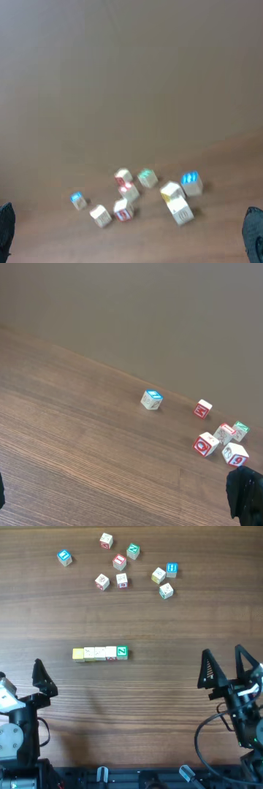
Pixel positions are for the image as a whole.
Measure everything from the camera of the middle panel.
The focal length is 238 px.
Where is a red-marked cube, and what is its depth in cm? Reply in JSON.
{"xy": [202, 409], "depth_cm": 55.1}
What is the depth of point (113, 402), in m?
0.48
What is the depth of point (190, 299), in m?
0.53
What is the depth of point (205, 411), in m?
0.55
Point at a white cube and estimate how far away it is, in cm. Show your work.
Position in the image: (236, 454)
Opposite edges: (226, 462), (242, 446)
Size in the image = √((242 − 226)² + (462 − 446)²) = 23 px
Physical size ≈ 4.3 cm
Depth = focal length × physical size ÷ size in the image = 238 × 4.3 ÷ 23 = 44.5 cm
